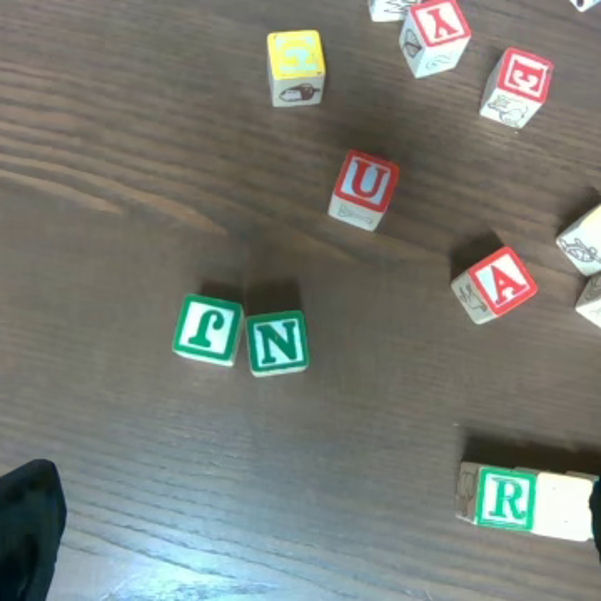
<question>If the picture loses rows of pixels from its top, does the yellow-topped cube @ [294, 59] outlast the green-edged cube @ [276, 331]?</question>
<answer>no</answer>
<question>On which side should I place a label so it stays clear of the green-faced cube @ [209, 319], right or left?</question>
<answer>right</answer>
